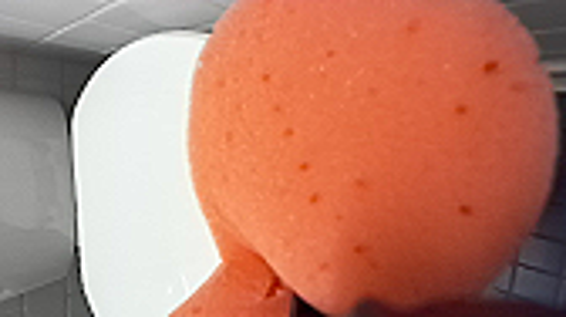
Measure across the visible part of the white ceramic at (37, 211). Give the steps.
Physical span ≈ 31.8 cm
Endpoints: (37, 99), (37, 284)
Span in the image = 284 - 99 = 185 px
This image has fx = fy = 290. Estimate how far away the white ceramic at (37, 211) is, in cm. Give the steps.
Depth = focal length · physical span / span in the image = 290 · 31.8 / 185 = 49.8 cm
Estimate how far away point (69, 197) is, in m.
0.499
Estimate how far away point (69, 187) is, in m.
0.497
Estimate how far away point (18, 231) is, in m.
0.459
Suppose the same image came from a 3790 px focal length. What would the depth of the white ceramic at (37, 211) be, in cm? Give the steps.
Depth = focal length · physical span / span in the image = 3790 · 31.8 / 185 = 651.5 cm
